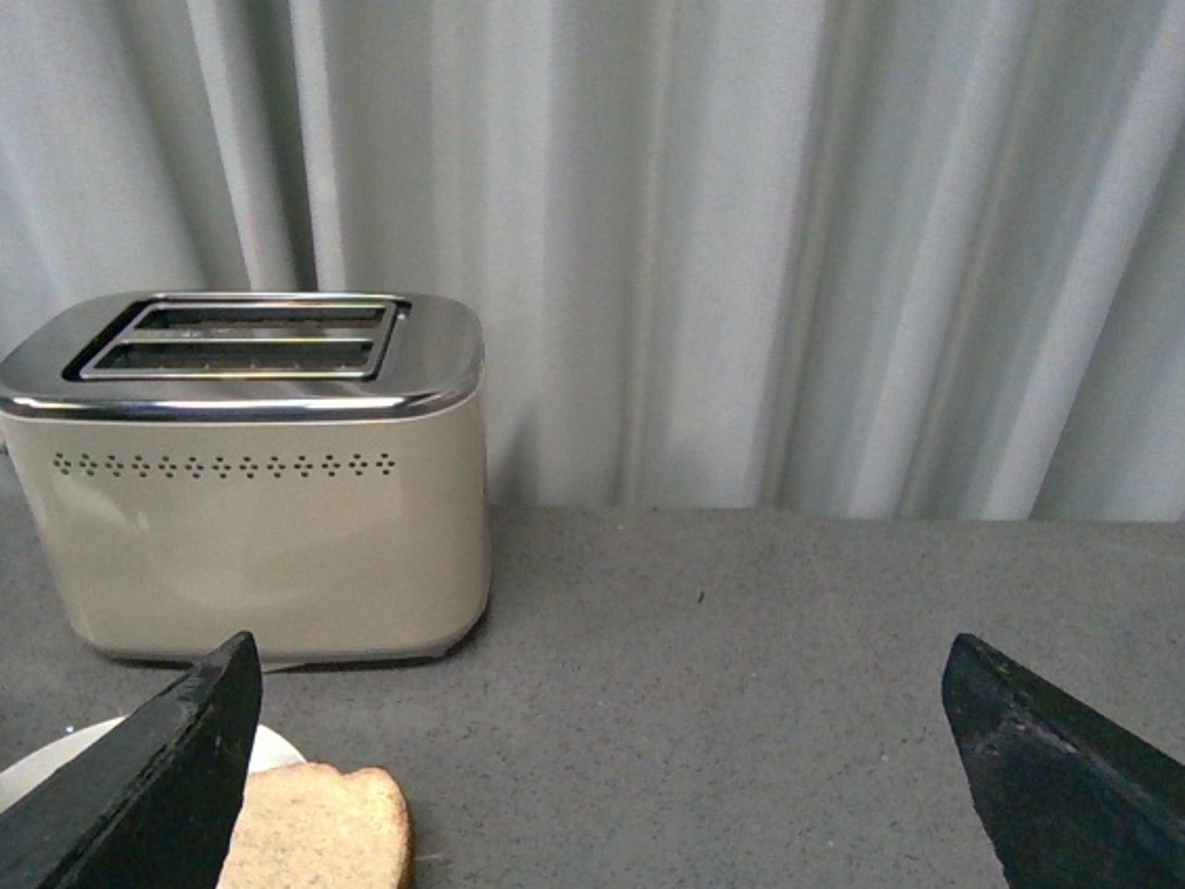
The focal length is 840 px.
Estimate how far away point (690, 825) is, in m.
0.400
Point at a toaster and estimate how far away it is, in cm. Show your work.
Pixel: (258, 463)
Endpoints: (23, 487), (482, 469)
Apparent size = sqrt((482 - 23)^2 + (487 - 469)^2) = 459 px
Actual size: about 23.4 cm
Distance from the camera = focal length * actual size / apparent size = 840 * 23.4 / 459 = 42.8 cm
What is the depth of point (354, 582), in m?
0.446
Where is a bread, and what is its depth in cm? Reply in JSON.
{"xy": [318, 867], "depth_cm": 34.5}
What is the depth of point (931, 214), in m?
0.525
